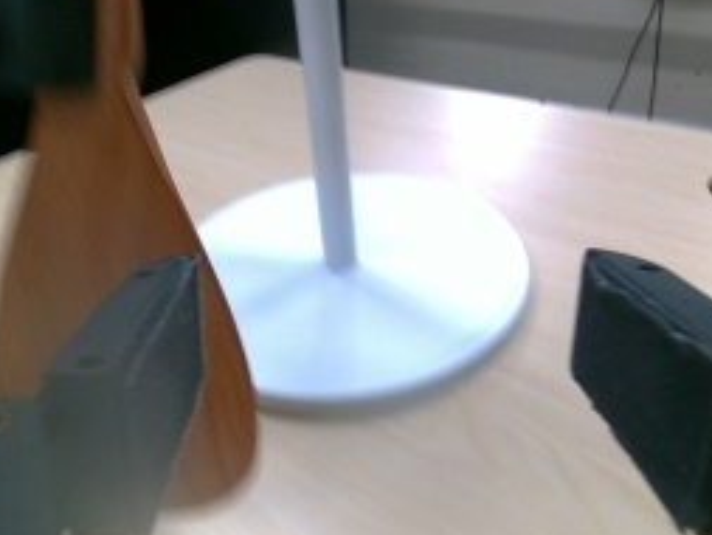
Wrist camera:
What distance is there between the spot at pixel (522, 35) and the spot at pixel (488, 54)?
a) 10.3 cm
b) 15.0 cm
a
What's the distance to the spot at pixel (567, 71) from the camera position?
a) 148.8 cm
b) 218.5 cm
a
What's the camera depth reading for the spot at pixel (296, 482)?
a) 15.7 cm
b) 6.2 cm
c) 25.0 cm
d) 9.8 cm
c
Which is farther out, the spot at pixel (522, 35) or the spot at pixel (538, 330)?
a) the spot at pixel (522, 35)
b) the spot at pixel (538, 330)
a
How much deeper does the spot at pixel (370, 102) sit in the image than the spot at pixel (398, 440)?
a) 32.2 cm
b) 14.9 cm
a
